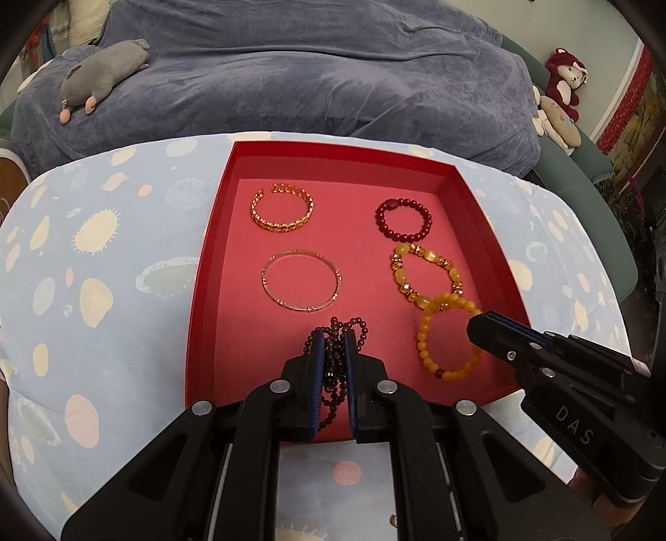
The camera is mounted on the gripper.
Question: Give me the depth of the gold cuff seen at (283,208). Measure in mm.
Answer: ~236 mm.

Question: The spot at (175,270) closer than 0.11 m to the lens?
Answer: No.

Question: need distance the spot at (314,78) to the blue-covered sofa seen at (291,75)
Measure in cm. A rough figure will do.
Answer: ~7 cm.

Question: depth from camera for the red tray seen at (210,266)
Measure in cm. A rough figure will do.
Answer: ~16 cm.

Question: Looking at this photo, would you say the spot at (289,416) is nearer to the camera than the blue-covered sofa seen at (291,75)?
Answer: Yes.

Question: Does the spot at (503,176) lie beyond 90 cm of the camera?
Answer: No.

